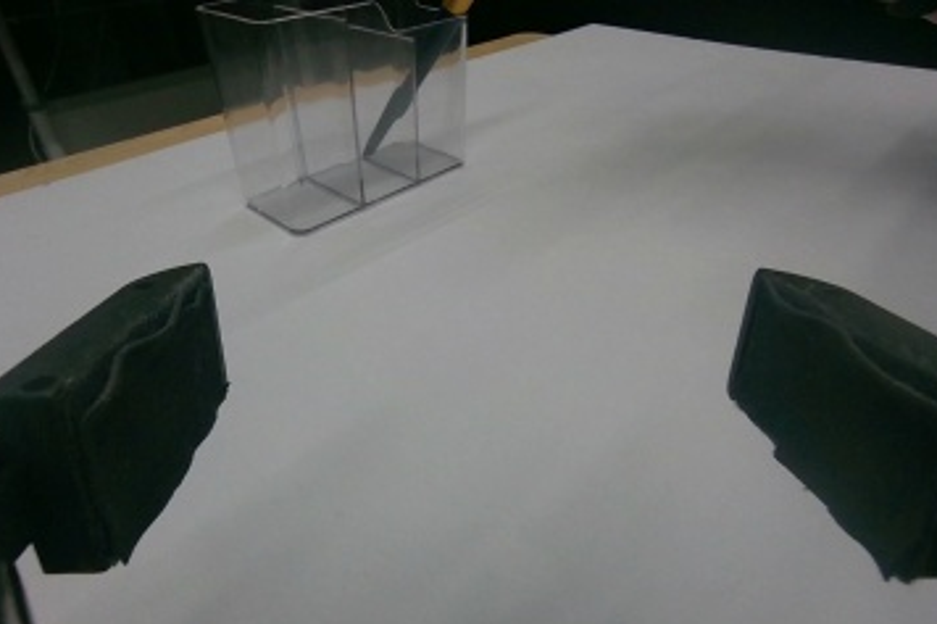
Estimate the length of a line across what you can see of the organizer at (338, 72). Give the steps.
True size: about 13.5 cm
Edges: (225, 117), (464, 117)
Size in the image = 464 - 225 = 239 px
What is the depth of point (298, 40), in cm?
25.0
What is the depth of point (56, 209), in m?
0.33
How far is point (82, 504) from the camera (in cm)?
6.5
